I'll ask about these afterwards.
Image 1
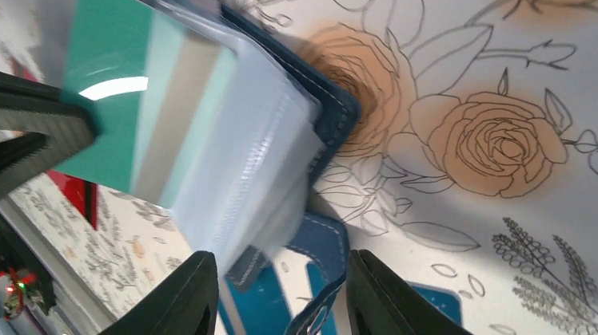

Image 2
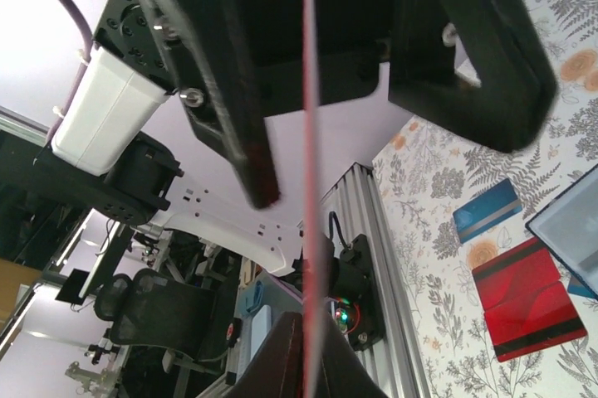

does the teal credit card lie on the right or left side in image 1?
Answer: Left
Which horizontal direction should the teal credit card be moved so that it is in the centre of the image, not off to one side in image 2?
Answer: Left
